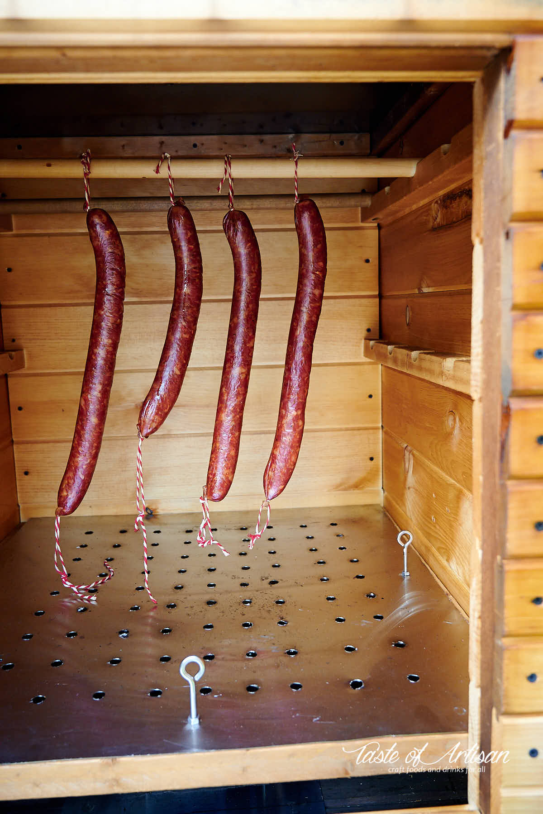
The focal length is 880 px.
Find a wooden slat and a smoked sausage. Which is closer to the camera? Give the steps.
Wooden slat: at (195, 400), depth ≈ 126.3 cm
Smoked sausage: at (97, 361), depth ≈ 98.4 cm
Compare the depths: 98.4 < 126.3
Closer: smoked sausage
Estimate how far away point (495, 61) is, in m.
0.712
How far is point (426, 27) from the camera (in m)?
0.683
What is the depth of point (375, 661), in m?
0.917
